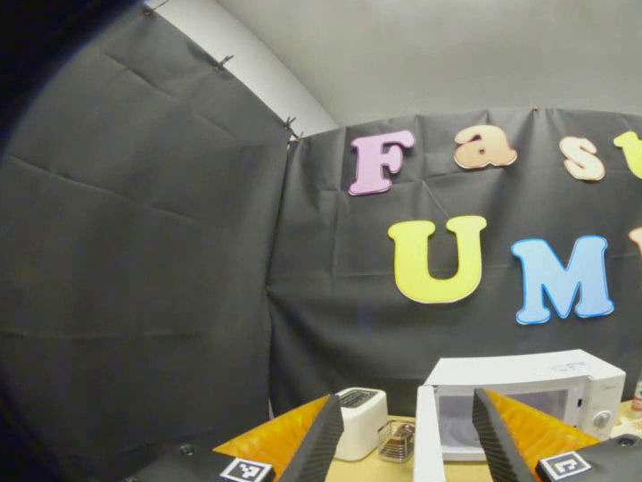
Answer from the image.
Prompt: How distant is the surface at (316, 228) from the surface at (179, 349), in mm? Roughly is fine. Answer in a sentence.
Response: The estimated distance from the surface at (316, 228) to the surface at (179, 349) is 727 millimetres.

Prompt: If I drew a straight line from the surface at (418, 307) to the surface at (404, 442), how long would it be, in mm? Roughly is fine. Answer in a sentence.
Response: Measured in 3D, the distance from the surface at (418, 307) to the surface at (404, 442) is 505 millimetres.

Prompt: Please verify whether the lens is less than 400 millimetres from the surface at (418, 307). Write 1 for yes and 0 for no.
Response: 0

Prompt: I'm checking: the surface at (572, 352) further than 1000 millimetres from the camera? Write 1 for yes and 0 for no.
Response: 0

Prompt: The surface at (622, 341) vs the surface at (316, 228), which is nearer the lens? Answer in a sentence.
Response: Depth-wise, of the surface at (622, 341) and the surface at (316, 228), the nearer is the surface at (622, 341).

